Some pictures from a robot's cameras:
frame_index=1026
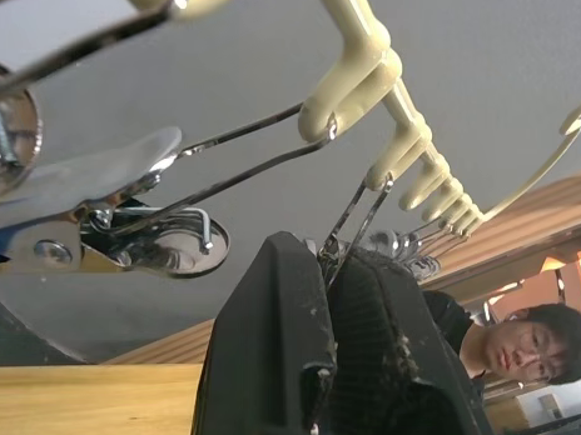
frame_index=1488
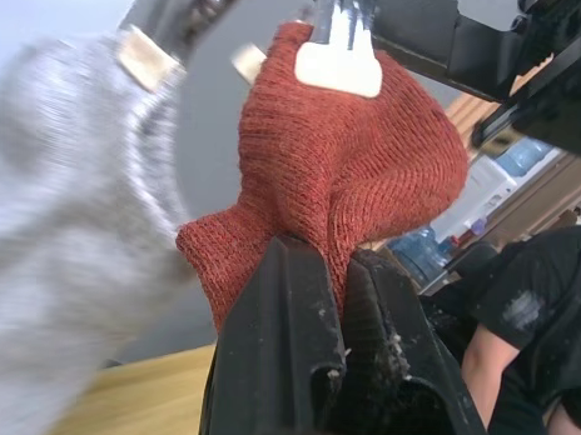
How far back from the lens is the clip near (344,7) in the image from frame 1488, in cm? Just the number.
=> 12.1
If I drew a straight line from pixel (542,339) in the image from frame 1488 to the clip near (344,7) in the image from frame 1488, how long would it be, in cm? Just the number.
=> 98.3
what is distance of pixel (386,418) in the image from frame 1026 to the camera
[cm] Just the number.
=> 6.5
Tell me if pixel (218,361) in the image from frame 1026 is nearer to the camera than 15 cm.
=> Yes.
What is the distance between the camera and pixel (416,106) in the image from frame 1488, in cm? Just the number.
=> 11.1
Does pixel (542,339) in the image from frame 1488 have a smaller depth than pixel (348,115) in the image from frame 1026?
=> No.
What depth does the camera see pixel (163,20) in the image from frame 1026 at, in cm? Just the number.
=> 9.8
